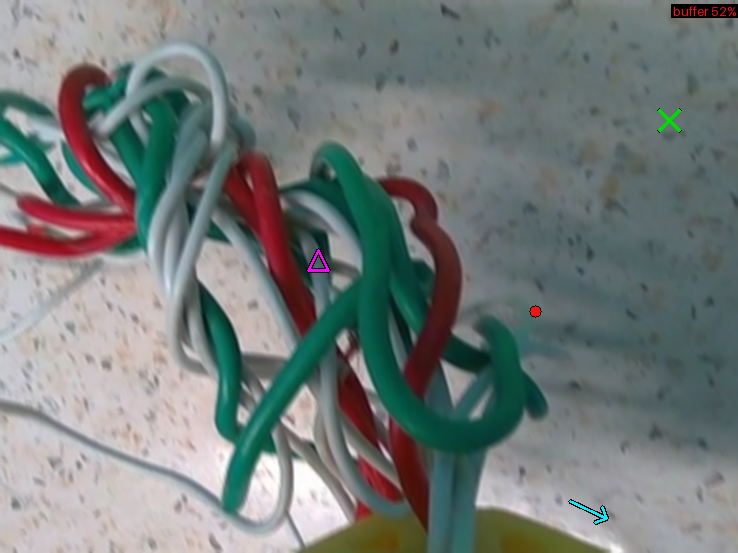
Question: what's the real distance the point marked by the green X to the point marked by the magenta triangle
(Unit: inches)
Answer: 2.6 in

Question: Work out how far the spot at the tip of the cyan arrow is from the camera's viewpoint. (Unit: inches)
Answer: 5.1 in

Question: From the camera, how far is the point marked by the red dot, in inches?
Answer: 5.2 in

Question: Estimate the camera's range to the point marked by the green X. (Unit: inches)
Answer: 4.7 in

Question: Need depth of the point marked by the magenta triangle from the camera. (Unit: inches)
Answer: 3.7 in

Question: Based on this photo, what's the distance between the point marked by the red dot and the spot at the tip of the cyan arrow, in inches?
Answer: 1.6 in

